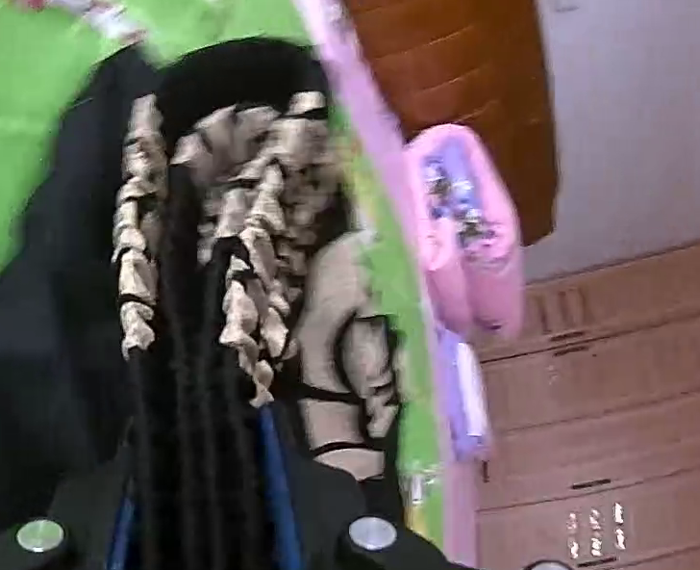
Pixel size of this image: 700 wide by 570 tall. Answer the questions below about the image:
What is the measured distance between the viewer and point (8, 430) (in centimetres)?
10.5

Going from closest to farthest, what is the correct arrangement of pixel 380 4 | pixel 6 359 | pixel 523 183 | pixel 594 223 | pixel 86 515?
pixel 86 515 → pixel 6 359 → pixel 380 4 → pixel 523 183 → pixel 594 223

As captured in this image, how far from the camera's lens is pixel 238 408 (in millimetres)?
100

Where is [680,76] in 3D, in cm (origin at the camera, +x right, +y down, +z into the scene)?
(133.1, -77.2, 196.2)

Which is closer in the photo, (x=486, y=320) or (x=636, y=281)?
(x=486, y=320)

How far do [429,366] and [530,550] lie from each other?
221.7cm

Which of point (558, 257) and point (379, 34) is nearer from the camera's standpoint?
point (379, 34)

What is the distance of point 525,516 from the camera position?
8.710ft

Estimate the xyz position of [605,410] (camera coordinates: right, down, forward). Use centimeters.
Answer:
(132.1, 61.6, 278.4)

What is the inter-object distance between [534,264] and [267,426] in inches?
121.80

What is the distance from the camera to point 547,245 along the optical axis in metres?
2.879

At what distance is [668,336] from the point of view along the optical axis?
2.834m

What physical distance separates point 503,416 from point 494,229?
1565 mm

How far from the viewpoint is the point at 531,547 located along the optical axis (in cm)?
256.3

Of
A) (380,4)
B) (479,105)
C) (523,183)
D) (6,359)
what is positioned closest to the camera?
(6,359)

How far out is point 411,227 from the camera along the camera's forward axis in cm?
161.9

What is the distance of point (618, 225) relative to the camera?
2785mm

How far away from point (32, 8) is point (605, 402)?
3082 mm

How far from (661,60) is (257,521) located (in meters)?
2.344

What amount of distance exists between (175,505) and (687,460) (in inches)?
122.13

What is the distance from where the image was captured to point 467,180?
1737mm

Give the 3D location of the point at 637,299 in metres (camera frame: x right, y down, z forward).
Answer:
(1.580, 0.081, 2.977)
